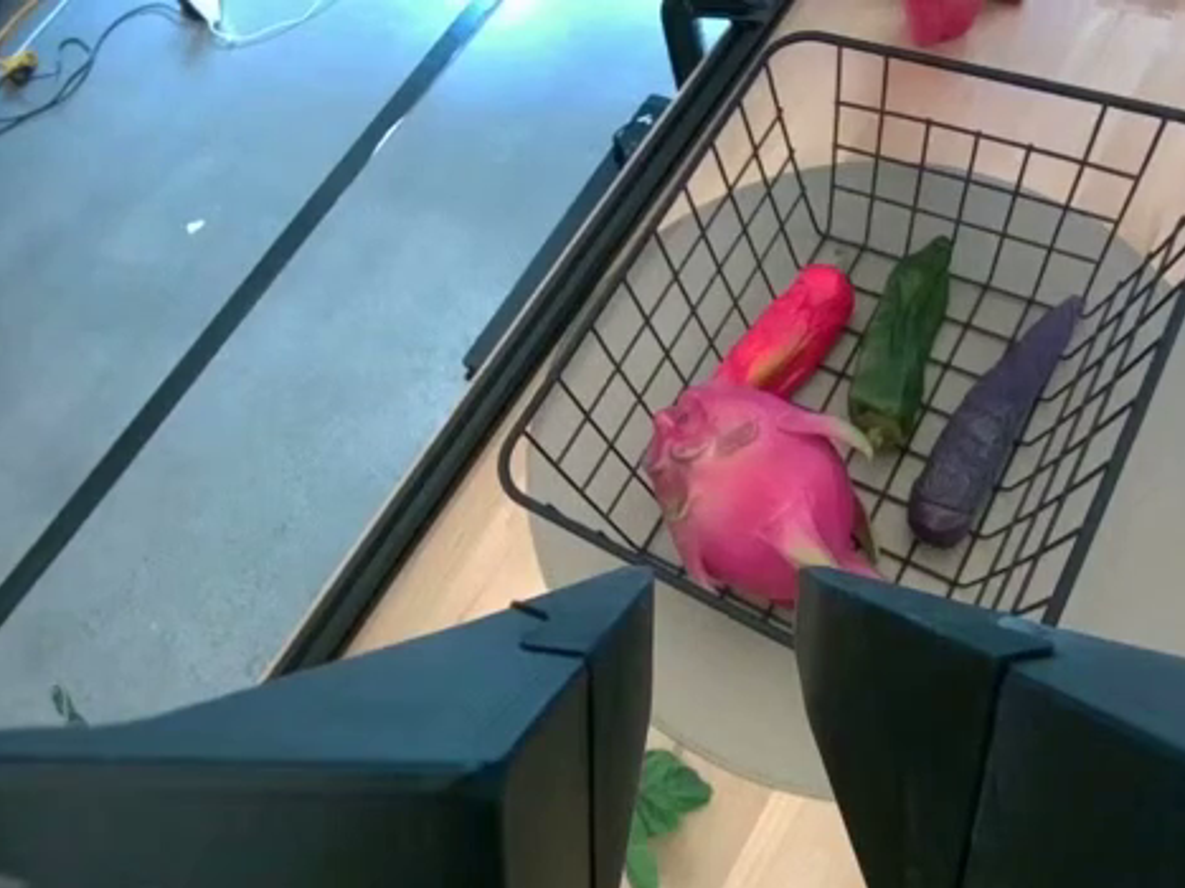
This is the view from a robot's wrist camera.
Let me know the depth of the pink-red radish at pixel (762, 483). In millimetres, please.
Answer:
Looks like 354 mm.
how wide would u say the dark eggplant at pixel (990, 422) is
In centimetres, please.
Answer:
Roughly 3.3 cm.
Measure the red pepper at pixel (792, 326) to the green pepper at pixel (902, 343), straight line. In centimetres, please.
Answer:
~5.9 cm
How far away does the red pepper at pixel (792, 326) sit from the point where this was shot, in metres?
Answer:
It's about 0.450 m away.
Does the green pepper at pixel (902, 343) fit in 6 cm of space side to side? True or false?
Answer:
True.
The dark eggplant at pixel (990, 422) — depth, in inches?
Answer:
The dark eggplant at pixel (990, 422) sits about 16.0 in away.
